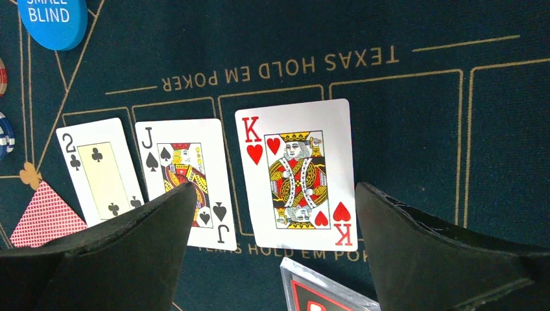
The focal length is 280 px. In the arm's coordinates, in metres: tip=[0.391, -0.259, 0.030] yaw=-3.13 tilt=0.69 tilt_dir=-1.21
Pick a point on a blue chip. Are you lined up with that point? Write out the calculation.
Blue chip: at (54, 19)
Going straight down, the gripper lands at: (279, 180)
Offset right in the picture ≈ -0.143 m
Offset up in the picture ≈ 0.096 m
Picture right, in the arm's axes = (cos(yaw), sin(yaw)) = (cos(-3.13), sin(-3.13)) = (-1.000, -0.012)
Picture up, in the arm's axes = (-sin(yaw), cos(yaw)) = (0.012, -1.000)
Move = offset right × picture right + offset up × picture up = -0.143 × (-1.000, -0.012) + 0.096 × (0.012, -1.000) = (0.144, -0.094) m
New position = tip + move = (0.391, -0.259) + (0.144, -0.094) = (0.535, -0.353) m
Distance to move = √(0.144² + (-0.094)²) = 0.172 m
Lined up (within 0.02 m)? 0.172 ≥ 0.02, so no
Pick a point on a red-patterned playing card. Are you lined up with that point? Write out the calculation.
Red-patterned playing card: at (50, 220)
Going straight down, the gripper lands at: (279, 180)
Offset right in the picture ≈ -0.199 m
Offset up in the picture ≈ -0.054 m
Picture right, in the arm's axes = (cos(yaw), sin(yaw)) = (cos(-3.13), sin(-3.13)) = (-1.000, -0.012)
Picture up, in the arm's axes = (-sin(yaw), cos(yaw)) = (0.012, -1.000)
Move = offset right × picture right + offset up × picture up = -0.199 × (-1.000, -0.012) + (-0.054) × (0.012, -1.000) = (0.198, 0.056) m
New position = tip + move = (0.391, -0.259) + (0.198, 0.056) = (0.589, -0.203) m
Distance to move = √(0.198² + 0.056²) = 0.206 m
Lined up (within 0.02 m)? 0.206 ≥ 0.02, so no
